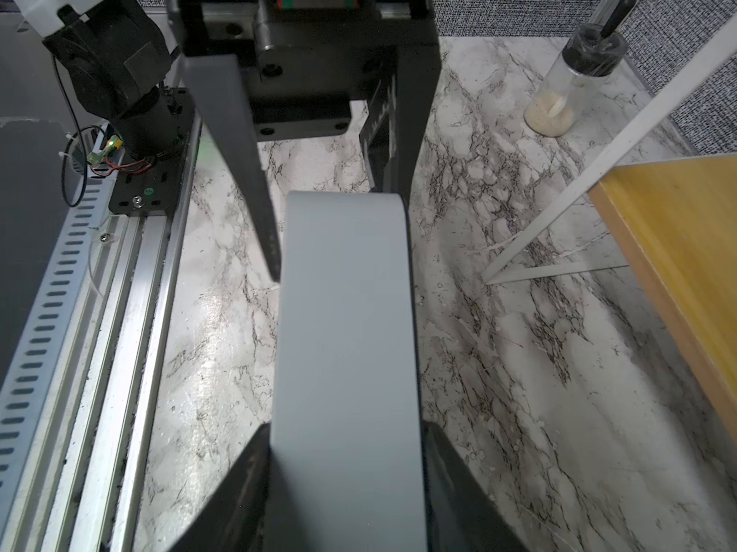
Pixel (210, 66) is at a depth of 4 inches.
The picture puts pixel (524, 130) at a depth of 19 inches.
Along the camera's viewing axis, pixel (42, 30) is 9 inches out.
